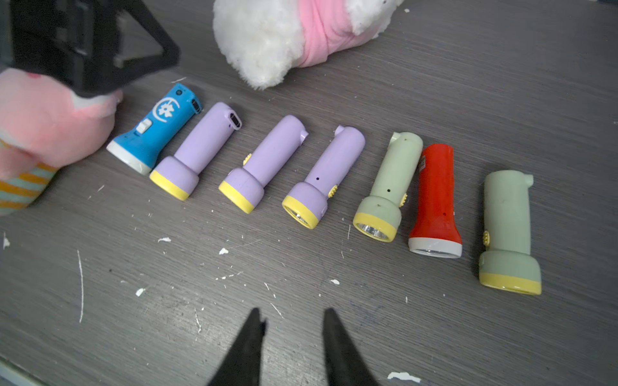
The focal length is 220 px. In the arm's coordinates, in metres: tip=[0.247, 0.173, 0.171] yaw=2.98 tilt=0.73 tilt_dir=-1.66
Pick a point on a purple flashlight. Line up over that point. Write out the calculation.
Purple flashlight: pixel (245, 181)
Where the gripper would land: (306, 280)
Gap right in the picture ≈ -0.065 m
Gap up in the picture ≈ 0.097 m
Picture right, in the arm's axes = (cos(yaw), sin(yaw)) = (cos(2.98), sin(2.98)) = (-0.987, 0.161)
Picture up, in the arm's axes = (-sin(yaw), cos(yaw)) = (-0.161, -0.987)
Move = gap right × picture right + gap up × picture up = -0.065 × (-0.987, 0.161) + 0.097 × (-0.161, -0.987) = (0.049, -0.106) m
New position = tip + move = (0.247, 0.173) + (0.049, -0.106) = (0.296, 0.067) m
Distance to move = √(0.049² + (-0.106)²) = 0.117 m
Lined up before moving (within 0.02 m)? 0.117 ≥ 0.02, so no
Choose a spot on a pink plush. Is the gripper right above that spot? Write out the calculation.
Pink plush: pixel (54, 125)
Where the gripper would land: (306, 280)
Gap right in the picture ≈ -0.262 m
Gap up in the picture ≈ 0.146 m
Picture right, in the arm's axes = (cos(yaw), sin(yaw)) = (cos(2.98), sin(2.98)) = (-0.987, 0.161)
Picture up, in the arm's axes = (-sin(yaw), cos(yaw)) = (-0.161, -0.987)
Move = gap right × picture right + gap up × picture up = -0.262 × (-0.987, 0.161) + 0.146 × (-0.161, -0.987) = (0.235, -0.186) m
New position = tip + move = (0.247, 0.173) + (0.235, -0.186) = (0.482, -0.013) m
Distance to move = √(0.235² + (-0.186)²) = 0.300 m
Lined up (within 0.02 m)? 0.300 ≥ 0.02, so no
